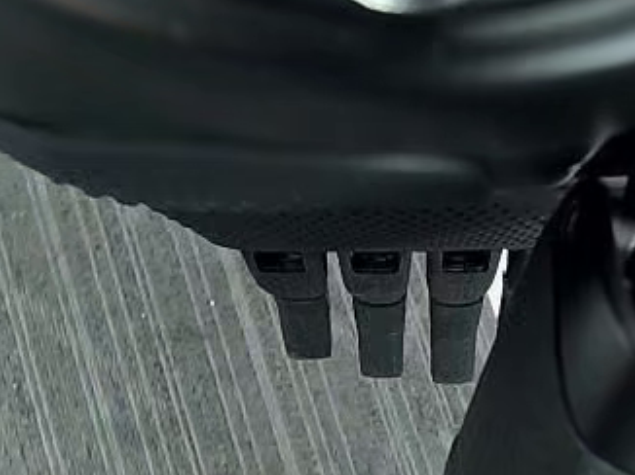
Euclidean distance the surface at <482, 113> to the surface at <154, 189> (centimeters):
3.8
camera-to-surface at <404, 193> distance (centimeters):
6.3
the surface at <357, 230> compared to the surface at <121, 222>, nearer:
surface at <357, 230>
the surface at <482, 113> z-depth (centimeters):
5.3
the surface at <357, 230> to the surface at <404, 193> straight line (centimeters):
2.7
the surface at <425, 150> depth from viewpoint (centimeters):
5.7
